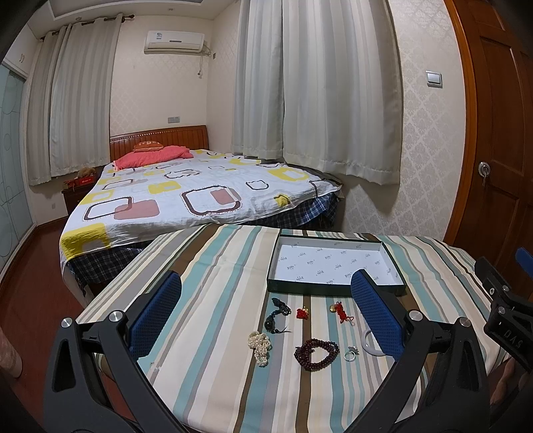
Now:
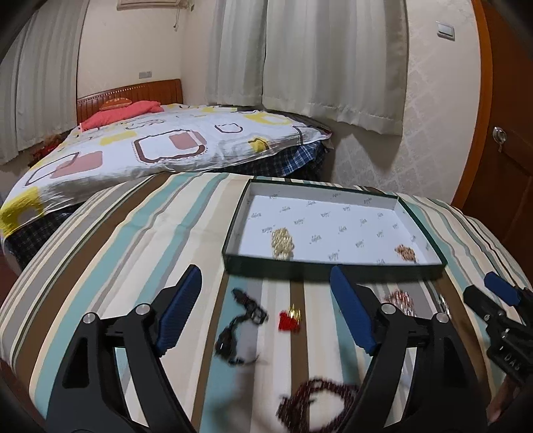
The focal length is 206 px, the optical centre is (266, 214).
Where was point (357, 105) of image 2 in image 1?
[362, 160]
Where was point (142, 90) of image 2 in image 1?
[172, 134]
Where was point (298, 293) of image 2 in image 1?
[307, 301]
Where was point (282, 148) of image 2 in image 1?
[301, 201]
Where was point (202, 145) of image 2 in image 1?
[238, 201]
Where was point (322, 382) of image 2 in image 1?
[316, 340]
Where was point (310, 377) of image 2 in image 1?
[311, 338]
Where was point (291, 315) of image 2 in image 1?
[303, 310]
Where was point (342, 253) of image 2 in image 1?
[336, 280]
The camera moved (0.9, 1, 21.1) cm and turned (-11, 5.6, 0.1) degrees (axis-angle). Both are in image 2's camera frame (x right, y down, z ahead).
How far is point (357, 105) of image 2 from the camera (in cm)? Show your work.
Match in image 1: (362, 160)
Lens distortion: too large to triangulate
Depth by eye ~ 78.0 cm
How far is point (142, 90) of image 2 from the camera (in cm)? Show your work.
Match in image 1: (172, 134)
Lens distortion: too large to triangulate
Depth by eye ~ 179.6 cm
